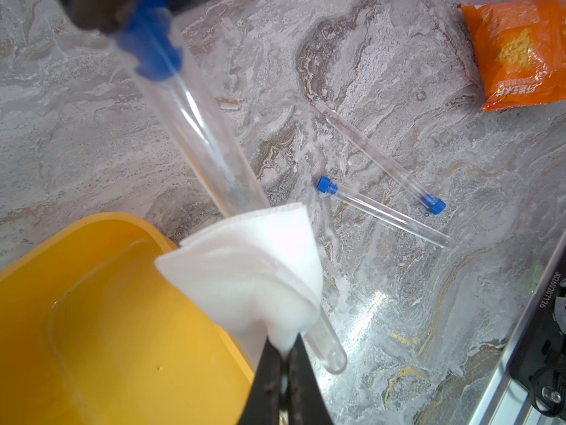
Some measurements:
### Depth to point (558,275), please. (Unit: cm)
Roughly 26.6 cm from the viewpoint.

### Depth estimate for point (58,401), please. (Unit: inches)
It's 8.0 in away.

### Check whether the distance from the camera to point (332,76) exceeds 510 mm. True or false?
False

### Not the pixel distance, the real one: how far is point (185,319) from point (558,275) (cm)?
The distance is about 40.6 cm.

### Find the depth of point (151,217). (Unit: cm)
I'd say 24.6 cm.

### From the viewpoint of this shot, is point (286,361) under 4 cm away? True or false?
False

